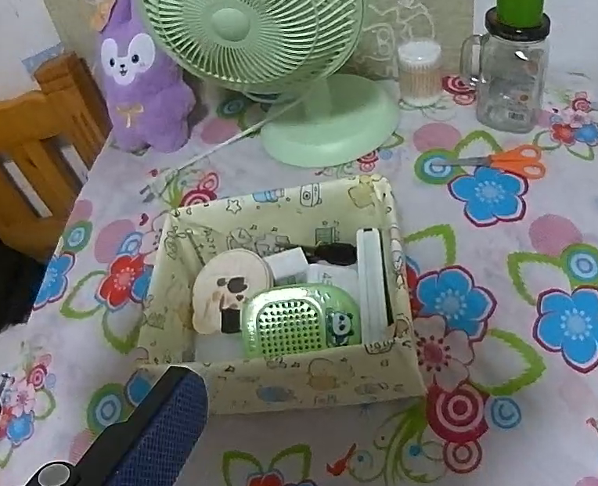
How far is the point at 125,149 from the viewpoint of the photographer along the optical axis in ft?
2.186

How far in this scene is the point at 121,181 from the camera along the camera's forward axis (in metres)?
0.626

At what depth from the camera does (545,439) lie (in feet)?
1.015

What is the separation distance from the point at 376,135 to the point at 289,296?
26.4cm

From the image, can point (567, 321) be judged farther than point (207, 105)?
No

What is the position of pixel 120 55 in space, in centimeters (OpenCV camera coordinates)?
(-24.1, -23.3, 56.0)

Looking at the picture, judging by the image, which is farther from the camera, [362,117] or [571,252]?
[362,117]

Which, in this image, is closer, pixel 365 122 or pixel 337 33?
pixel 337 33

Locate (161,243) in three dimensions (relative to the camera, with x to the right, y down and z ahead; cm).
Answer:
(-11.6, 0.1, 39.3)

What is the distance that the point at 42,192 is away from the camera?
2.734 feet

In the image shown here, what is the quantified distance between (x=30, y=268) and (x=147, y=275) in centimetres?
64.5

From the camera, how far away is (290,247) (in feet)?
1.434

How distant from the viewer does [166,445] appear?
0.297 ft

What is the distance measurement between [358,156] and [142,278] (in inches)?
10.95

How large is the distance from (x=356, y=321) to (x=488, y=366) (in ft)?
0.380

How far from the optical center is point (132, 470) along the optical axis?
78 mm

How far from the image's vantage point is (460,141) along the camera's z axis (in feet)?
1.730

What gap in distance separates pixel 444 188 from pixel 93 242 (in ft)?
1.387

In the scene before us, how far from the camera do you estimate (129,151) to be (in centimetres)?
66.4

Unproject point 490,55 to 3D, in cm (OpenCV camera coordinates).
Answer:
(19.8, -20.4, 46.0)

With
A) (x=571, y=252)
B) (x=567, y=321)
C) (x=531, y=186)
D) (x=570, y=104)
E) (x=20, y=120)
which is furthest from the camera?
(x=20, y=120)

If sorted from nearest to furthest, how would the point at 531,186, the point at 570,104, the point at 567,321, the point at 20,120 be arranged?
the point at 567,321, the point at 531,186, the point at 570,104, the point at 20,120

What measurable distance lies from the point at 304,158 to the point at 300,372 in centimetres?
30.7
